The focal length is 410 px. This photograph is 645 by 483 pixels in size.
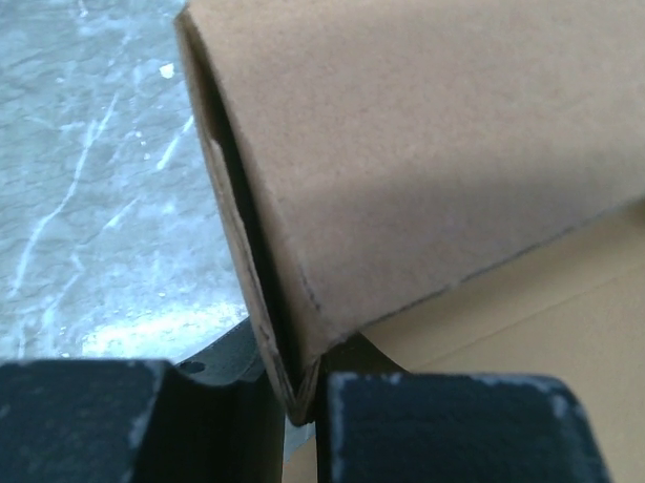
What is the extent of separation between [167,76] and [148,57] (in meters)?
0.018

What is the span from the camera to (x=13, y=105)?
0.244 meters

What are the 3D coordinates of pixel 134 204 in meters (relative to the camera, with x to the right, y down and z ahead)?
(-0.110, -0.022, 0.240)

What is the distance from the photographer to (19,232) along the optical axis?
0.226m

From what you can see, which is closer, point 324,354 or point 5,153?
point 324,354

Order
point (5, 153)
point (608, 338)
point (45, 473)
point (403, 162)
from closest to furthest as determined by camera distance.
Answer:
point (45, 473) < point (403, 162) < point (608, 338) < point (5, 153)

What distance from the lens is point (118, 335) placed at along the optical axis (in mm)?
220

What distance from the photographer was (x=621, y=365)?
21.2cm

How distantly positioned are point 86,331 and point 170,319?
4.4 centimetres

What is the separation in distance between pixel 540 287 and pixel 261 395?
0.196 meters

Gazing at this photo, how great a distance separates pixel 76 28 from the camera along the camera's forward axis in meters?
0.262

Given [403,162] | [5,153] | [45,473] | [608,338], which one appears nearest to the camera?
[45,473]

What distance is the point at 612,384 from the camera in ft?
0.691

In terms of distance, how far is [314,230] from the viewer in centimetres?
7.5

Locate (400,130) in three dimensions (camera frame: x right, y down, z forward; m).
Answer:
(0.015, -0.021, 0.079)

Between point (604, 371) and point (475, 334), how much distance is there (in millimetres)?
68

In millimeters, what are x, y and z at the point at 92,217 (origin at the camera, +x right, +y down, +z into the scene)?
(-132, -14, 234)

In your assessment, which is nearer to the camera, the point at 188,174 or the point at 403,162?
the point at 403,162

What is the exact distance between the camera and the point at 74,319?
0.219m

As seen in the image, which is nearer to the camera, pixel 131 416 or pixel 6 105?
pixel 131 416

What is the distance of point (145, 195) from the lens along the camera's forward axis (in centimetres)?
24.2

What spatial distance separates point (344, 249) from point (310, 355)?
0.081ft

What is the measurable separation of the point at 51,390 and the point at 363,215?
54 mm
